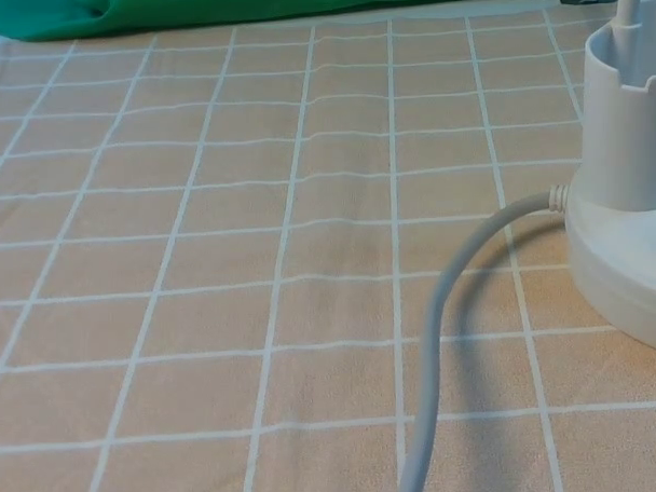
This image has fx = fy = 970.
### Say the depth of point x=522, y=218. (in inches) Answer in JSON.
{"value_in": 16.1}

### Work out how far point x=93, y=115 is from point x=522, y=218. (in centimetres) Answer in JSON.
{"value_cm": 23.8}

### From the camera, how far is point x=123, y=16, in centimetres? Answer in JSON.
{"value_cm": 58.7}

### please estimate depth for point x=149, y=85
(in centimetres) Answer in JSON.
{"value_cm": 54.2}

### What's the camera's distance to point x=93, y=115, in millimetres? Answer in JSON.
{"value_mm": 521}

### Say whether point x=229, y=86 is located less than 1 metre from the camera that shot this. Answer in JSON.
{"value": true}

